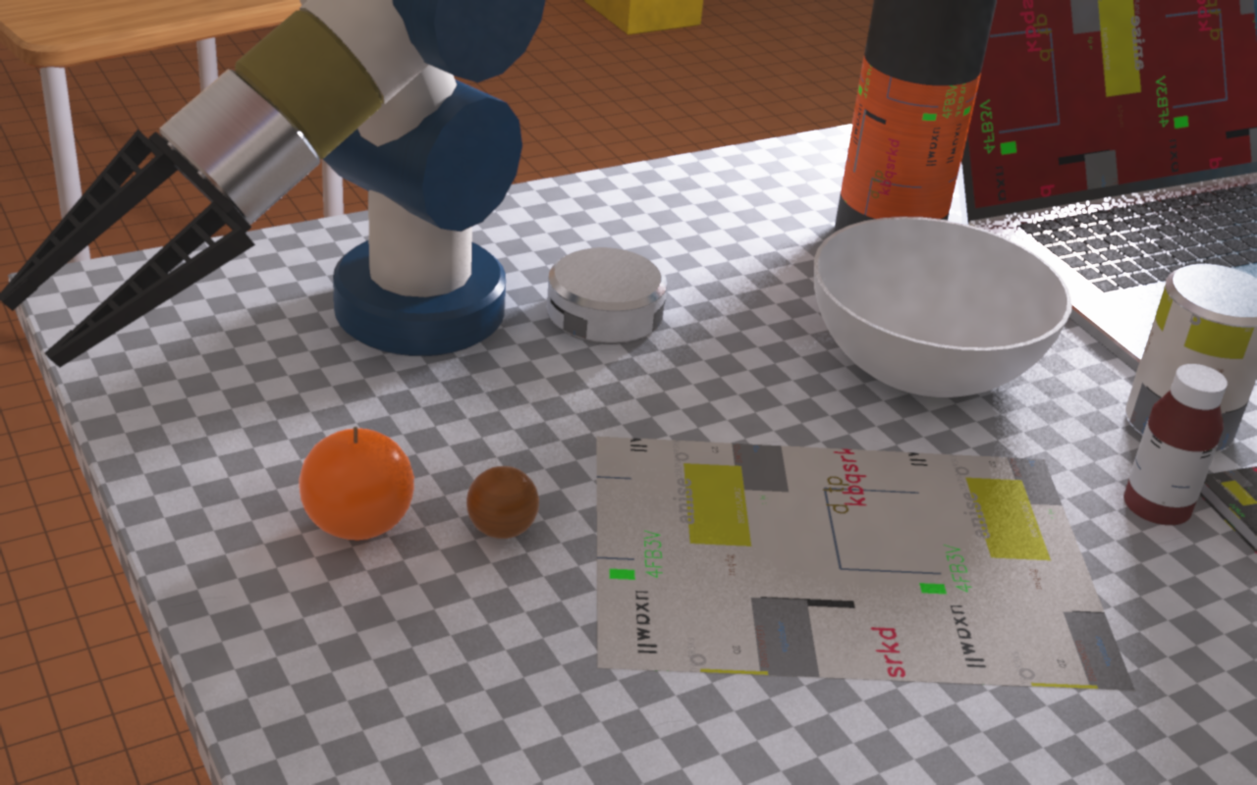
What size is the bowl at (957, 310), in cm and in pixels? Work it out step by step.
True size ≈ 17.6 cm
Edges: (815, 293), (1063, 324)
Apparent size = √((1063 − 815)² + (324 − 293)²) = 250 px
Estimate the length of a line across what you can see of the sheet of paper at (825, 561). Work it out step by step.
True size ≈ 29.6 cm
Edges: (597, 552), (1088, 573)
Apparent size = √((1088 − 597)² + (573 − 552)²) = 491 px
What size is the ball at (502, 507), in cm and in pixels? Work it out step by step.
True size ≈ 4.1 cm
Edges: (502, 466), (502, 538)
Apparent size = 538 − 466 = 72 px
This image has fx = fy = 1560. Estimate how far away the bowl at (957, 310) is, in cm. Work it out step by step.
Distance = focal length × true size / apparent size = 1560 × 17.6 / 250 = 109.8 cm
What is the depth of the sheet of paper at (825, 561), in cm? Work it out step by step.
Distance = focal length × true size / apparent size = 1560 × 29.6 / 491 = 94.0 cm
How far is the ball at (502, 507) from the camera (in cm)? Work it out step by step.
Distance = focal length × true size / apparent size = 1560 × 4.1 / 72 = 88.8 cm
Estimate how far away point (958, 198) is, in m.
1.336
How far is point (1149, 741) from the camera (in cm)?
82.9
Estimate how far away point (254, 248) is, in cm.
117.5
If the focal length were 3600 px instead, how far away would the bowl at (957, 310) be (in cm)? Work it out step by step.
Distance = focal length × true size / apparent size = 3600 × 17.6 / 250 = 253.4 cm
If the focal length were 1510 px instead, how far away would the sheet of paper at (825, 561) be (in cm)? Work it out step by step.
Distance = focal length × true size / apparent size = 1510 × 29.6 / 491 = 91.0 cm
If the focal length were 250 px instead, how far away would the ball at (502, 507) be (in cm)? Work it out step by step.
Distance = focal length × true size / apparent size = 250 × 4.1 / 72 = 14.2 cm
